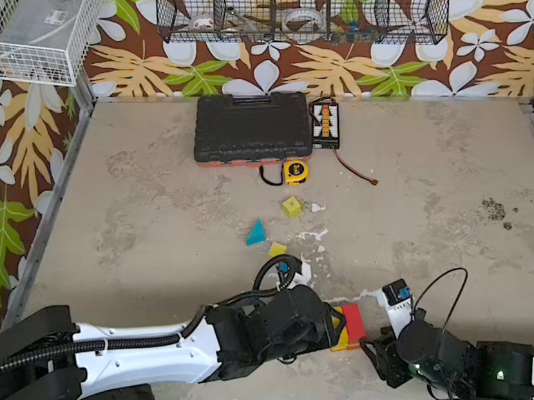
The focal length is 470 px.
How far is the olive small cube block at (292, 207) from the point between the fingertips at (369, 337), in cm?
30.3
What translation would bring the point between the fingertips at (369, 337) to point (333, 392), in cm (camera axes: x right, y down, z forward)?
-6.1, 9.2, -0.5
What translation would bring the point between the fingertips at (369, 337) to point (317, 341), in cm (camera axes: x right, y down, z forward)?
-9.5, -3.3, -9.8
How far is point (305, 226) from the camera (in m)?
1.00
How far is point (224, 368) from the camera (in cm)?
57.4
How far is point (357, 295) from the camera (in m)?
0.91
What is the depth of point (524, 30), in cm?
110.2
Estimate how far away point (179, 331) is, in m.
0.54
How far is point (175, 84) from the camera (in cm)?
123.9
